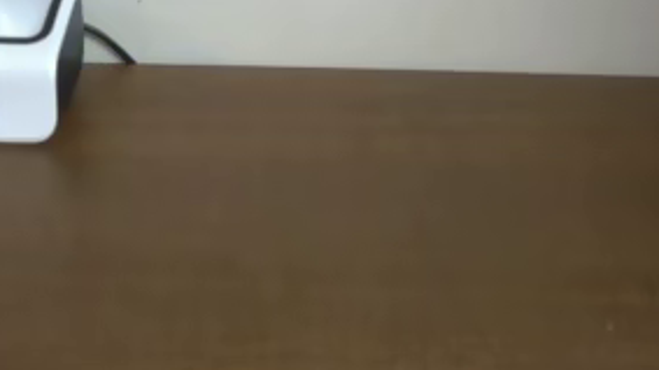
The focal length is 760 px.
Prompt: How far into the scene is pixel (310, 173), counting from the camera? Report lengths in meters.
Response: about 0.482 meters

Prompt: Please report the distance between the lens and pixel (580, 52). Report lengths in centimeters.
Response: about 65.0 centimeters

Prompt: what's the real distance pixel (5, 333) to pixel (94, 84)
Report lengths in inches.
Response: about 11.1 inches

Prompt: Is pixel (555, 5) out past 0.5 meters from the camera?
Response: yes

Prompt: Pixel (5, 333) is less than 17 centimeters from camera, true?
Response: no

